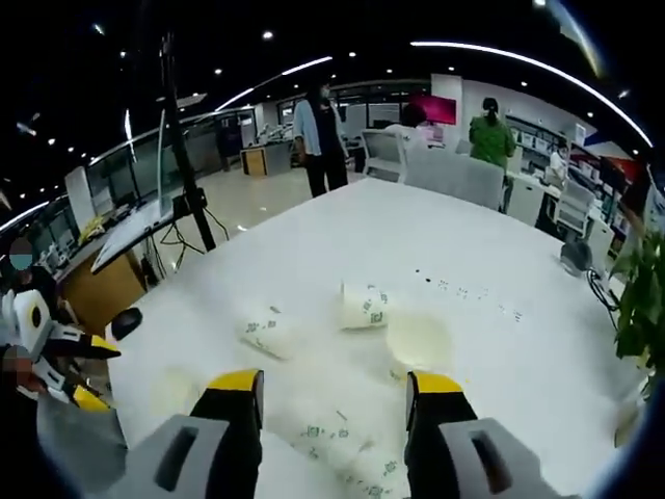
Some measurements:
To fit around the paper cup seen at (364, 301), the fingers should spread 6.5 centimetres.
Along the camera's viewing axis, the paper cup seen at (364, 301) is 28.6 centimetres out.
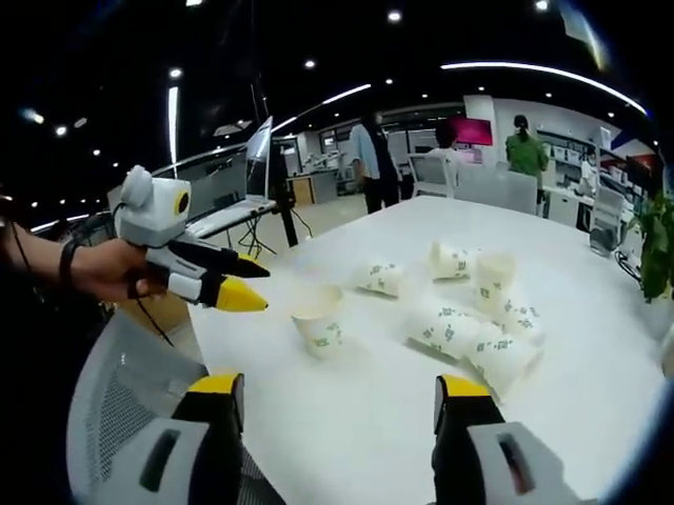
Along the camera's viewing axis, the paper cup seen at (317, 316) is 24.8 centimetres out.
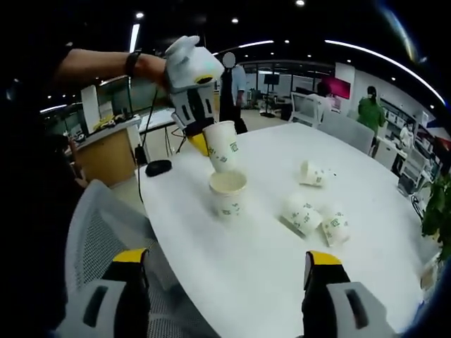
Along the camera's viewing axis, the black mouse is 46.5 centimetres out.
